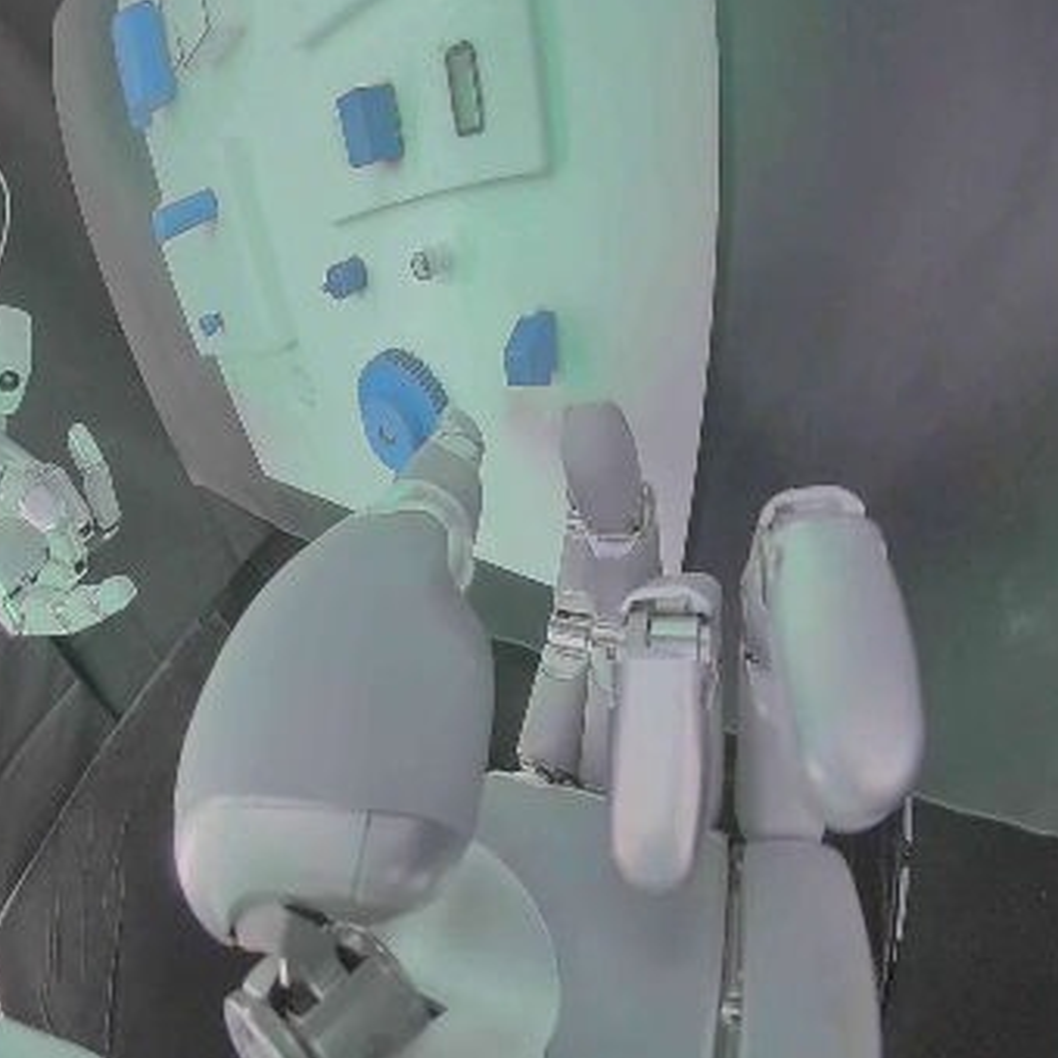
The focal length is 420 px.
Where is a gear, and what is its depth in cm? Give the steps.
Pixel: (399, 399)
Opposite edges: (369, 436), (428, 365)
Size in the image = √((428 - 369)² + (436 - 365)²) = 92 px
Physical size ≈ 4.6 cm
Depth = focal length · physical size / size in the image = 420 · 4.6 / 92 = 21.0 cm
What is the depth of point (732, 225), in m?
0.102
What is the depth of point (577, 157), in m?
0.109
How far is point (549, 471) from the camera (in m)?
0.191
